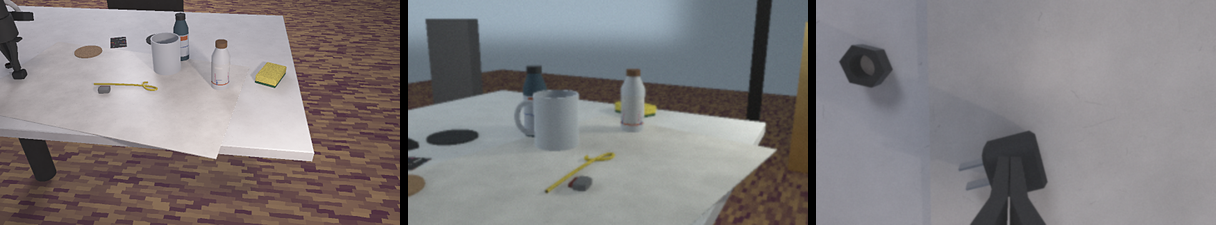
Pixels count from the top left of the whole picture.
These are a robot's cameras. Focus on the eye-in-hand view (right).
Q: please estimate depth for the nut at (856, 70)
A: ~133 mm
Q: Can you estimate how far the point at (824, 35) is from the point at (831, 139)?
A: ~59 mm
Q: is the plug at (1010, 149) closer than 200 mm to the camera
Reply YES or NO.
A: YES
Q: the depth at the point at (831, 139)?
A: ~149 mm
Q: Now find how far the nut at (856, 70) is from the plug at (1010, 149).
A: ~90 mm
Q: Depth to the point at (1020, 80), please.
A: ~140 mm
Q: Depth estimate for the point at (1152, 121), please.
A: ~149 mm
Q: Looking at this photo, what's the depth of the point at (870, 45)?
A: ~134 mm
